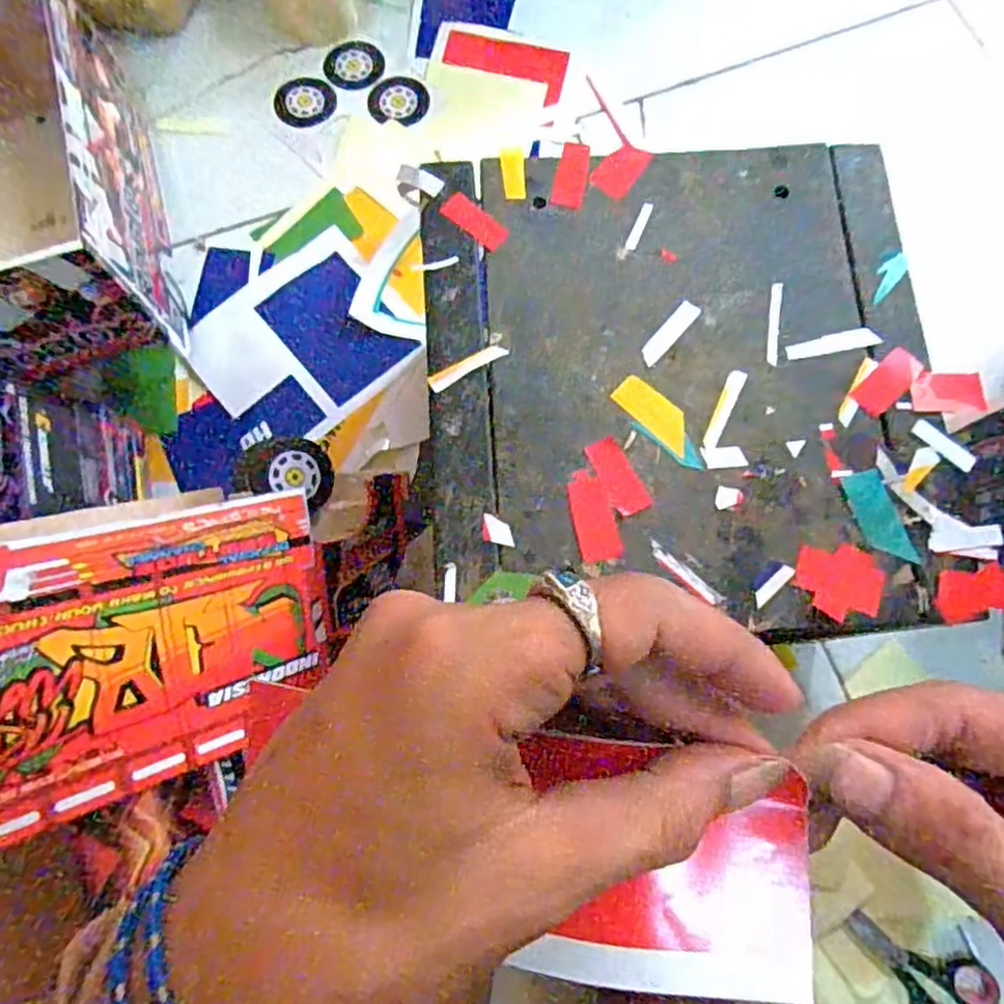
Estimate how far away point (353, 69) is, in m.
0.67
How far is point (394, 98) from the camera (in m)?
0.65
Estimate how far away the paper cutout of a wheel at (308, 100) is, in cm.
65.8
